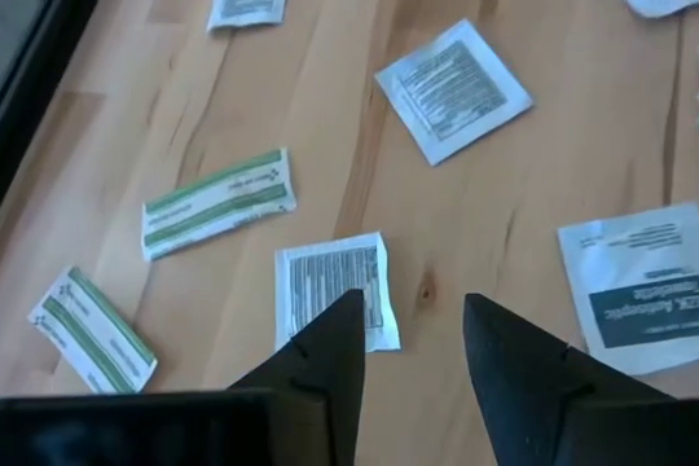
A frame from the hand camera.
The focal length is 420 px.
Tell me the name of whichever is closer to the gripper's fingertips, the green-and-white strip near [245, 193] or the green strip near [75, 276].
green-and-white strip
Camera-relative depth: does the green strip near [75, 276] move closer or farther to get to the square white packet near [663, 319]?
closer
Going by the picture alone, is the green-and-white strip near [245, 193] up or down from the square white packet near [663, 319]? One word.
up
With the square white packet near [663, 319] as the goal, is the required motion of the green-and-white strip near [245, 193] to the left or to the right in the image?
right
